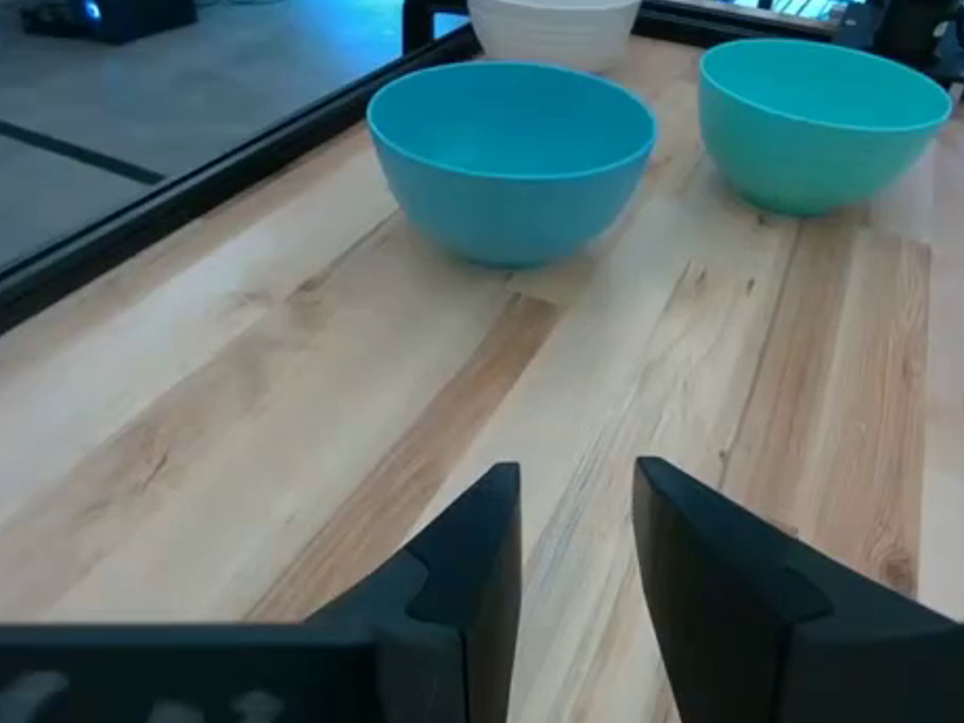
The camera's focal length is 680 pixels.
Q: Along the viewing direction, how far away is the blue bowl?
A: 42.0 cm.
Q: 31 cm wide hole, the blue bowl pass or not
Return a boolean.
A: True
